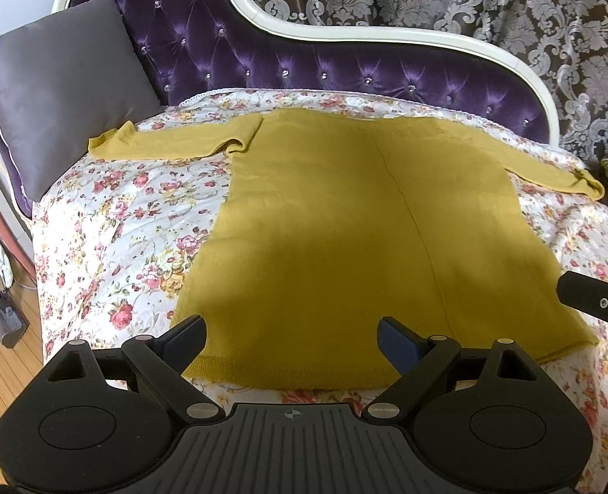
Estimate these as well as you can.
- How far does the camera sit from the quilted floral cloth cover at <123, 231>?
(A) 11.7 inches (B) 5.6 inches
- (A) 11.7 inches
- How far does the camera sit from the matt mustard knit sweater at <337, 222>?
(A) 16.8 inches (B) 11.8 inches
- (B) 11.8 inches
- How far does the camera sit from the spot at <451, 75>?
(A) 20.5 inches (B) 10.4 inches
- (A) 20.5 inches
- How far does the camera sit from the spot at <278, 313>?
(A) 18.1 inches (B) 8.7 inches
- (B) 8.7 inches
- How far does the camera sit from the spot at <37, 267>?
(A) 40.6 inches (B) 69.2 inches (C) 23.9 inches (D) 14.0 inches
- (D) 14.0 inches
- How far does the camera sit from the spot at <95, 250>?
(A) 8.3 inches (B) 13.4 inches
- (B) 13.4 inches
